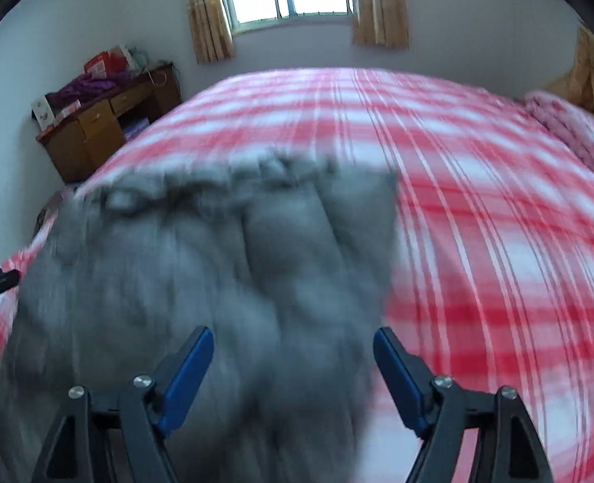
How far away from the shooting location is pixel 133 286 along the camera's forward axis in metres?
0.175

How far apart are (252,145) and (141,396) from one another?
0.384 metres

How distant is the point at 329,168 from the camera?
0.255 meters

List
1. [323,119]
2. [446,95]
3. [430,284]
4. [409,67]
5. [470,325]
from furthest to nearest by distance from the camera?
[409,67] → [446,95] → [323,119] → [430,284] → [470,325]

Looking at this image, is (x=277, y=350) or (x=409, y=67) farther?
(x=409, y=67)

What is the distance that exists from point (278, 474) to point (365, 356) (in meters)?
0.084

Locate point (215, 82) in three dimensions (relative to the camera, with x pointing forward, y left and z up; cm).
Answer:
(177.5, 67.4, 136.4)

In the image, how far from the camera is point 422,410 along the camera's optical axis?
0.059m

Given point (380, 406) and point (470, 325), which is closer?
point (380, 406)

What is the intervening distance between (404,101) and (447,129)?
0.644 feet

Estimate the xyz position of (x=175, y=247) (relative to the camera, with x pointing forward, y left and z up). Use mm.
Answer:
(199, 103, -3)

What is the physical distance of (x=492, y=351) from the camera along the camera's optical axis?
134 mm

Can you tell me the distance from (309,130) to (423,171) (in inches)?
7.92

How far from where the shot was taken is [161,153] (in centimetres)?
42.7

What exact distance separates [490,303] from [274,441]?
0.627ft

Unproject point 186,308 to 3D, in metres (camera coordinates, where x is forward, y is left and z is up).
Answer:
(0.157, 0.076, -0.044)

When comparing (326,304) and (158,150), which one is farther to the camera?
(158,150)

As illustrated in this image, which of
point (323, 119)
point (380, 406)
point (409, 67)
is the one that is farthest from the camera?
point (409, 67)

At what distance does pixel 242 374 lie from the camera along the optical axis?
0.404ft

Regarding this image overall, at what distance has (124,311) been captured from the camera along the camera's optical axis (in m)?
0.159

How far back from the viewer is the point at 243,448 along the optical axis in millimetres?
98

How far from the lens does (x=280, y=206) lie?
20.7 centimetres

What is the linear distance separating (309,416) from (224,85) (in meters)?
1.162
